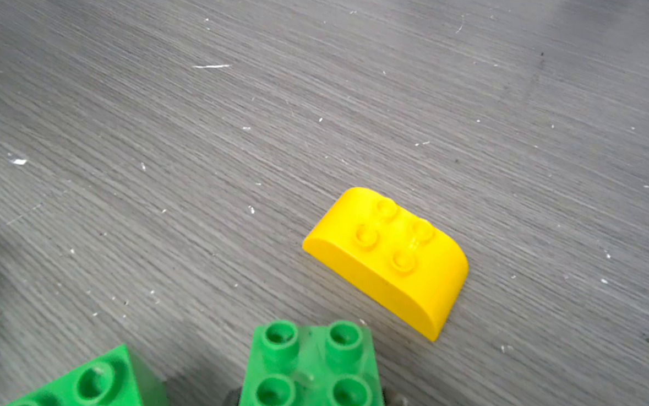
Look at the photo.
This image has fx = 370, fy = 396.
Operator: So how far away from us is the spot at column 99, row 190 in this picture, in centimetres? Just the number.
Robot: 17.3
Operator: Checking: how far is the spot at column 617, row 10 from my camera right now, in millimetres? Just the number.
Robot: 318
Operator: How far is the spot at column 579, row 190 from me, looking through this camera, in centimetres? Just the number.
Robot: 19.0
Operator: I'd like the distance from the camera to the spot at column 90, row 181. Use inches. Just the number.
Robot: 6.9
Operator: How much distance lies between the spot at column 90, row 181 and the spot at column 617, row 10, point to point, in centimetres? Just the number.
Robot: 41.6
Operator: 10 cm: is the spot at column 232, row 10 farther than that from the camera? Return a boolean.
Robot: True
